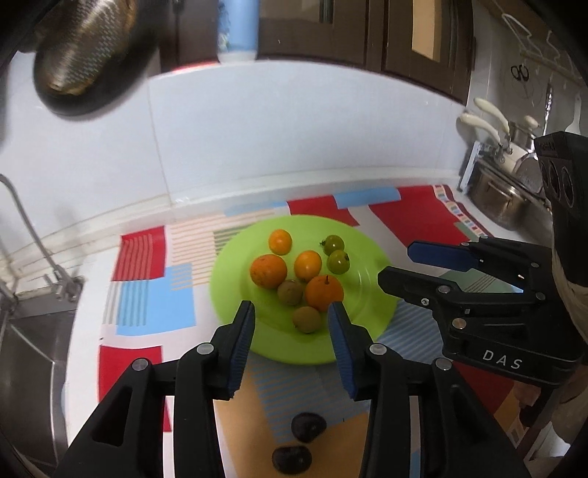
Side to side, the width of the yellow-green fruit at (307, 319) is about 2.7 centimetres.
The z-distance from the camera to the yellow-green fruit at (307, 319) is 20.7 centimetres.
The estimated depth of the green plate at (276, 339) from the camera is 20.3 centimetres.
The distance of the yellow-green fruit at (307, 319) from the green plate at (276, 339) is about 3.5 centimetres.
